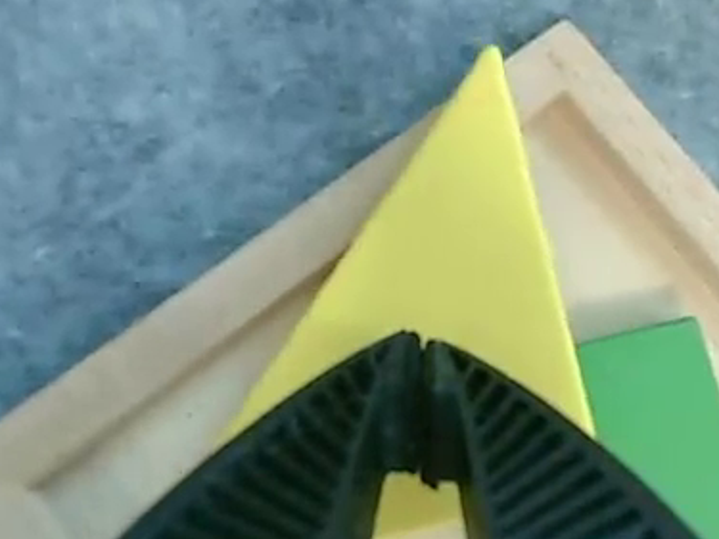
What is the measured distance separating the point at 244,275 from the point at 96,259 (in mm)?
25

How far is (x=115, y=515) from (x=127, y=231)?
42 mm

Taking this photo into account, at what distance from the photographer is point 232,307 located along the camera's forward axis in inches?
5.26

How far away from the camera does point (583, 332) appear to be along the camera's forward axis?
0.142 meters

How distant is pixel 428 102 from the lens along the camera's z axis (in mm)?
150

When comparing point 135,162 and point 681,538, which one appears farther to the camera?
point 135,162

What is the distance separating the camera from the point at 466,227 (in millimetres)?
120

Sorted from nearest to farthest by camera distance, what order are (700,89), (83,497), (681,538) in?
1. (681,538)
2. (83,497)
3. (700,89)

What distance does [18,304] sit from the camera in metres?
0.140

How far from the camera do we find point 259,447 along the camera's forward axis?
3.85 inches

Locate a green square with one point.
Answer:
[668, 426]

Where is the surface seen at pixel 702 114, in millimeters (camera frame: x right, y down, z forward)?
(63, -29, 152)

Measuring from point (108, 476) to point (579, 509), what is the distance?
7.3 centimetres

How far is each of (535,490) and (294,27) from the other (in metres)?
0.093

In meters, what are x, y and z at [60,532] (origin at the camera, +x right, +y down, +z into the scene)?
(-0.040, 0.035, 0.128)

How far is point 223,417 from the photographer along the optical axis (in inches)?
5.38

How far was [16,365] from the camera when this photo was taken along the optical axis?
13.9 cm
